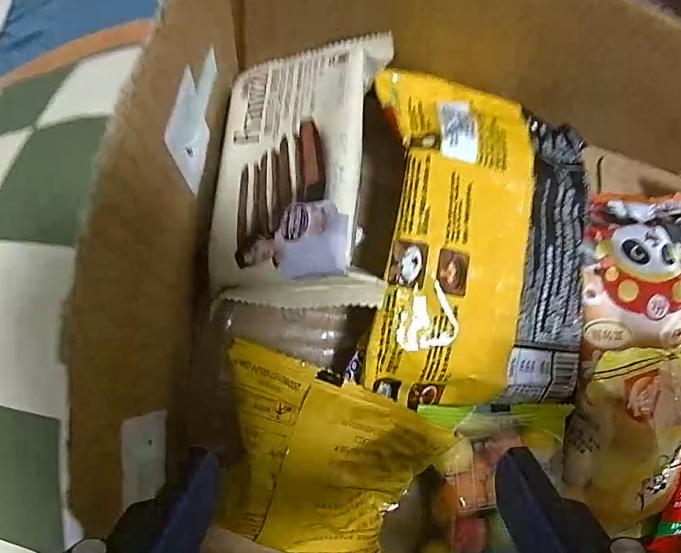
the open cardboard box @ [147, 230] depth value: 136 mm
big yellow bag (x, y): [453, 239]
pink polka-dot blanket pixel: pink polka-dot blanket not found
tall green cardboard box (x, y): not in this picture
white biscuit pack (x, y): [287, 161]
